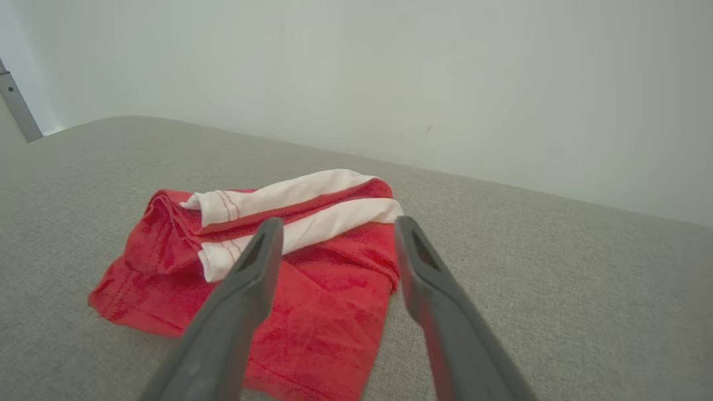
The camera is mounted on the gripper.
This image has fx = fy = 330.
Query: Is the camera more than 100 millimeters away from the garment seen at <298, 254>? (Y/N)
Result: Y
Query: Along the viewing direction, how far away is the surface at <667, 209>?
Result: approx. 449 millimeters
Query: Next: the surface at <249, 215> or the surface at <559, 0>, which is closer to the camera?
Result: the surface at <249, 215>
Query: Less than 200 millimeters from the camera: is that where the surface at <517, 55> is? (Y/N)
Result: N
Query: the camera and the surface at <551, 360> less than 390 millimeters apart? (Y/N)
Result: Y
Query: What is the depth value of the surface at <345, 209>?
Result: approx. 219 millimeters
Query: Give an estimate of the distance between the garment seen at <298, 254> and the surface at <576, 345>.
Result: approx. 187 millimeters
